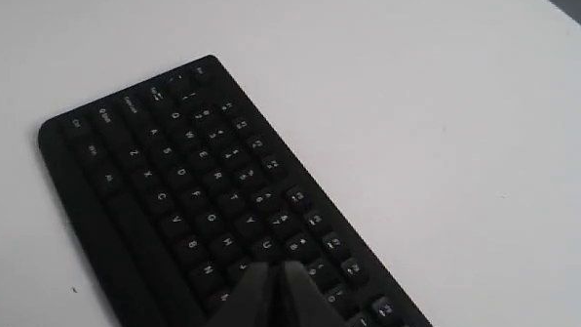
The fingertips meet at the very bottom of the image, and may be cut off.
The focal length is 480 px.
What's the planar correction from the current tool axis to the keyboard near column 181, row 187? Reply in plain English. The gripper should go 0.055 m to the left and 0.034 m down.
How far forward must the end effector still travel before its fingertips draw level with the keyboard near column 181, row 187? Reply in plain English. Estimated 0.187 m.
